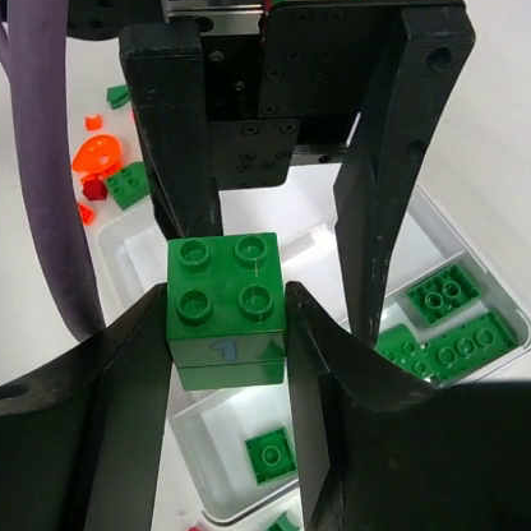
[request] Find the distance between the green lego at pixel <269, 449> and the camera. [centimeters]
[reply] 36.4 cm
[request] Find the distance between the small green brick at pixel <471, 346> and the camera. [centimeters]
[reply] 37.5 cm
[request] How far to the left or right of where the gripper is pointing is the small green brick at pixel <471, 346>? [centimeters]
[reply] Right: 17.2 cm
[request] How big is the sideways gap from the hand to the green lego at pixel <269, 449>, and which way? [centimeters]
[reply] Right: 2.1 cm
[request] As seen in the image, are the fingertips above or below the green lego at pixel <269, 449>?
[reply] Above
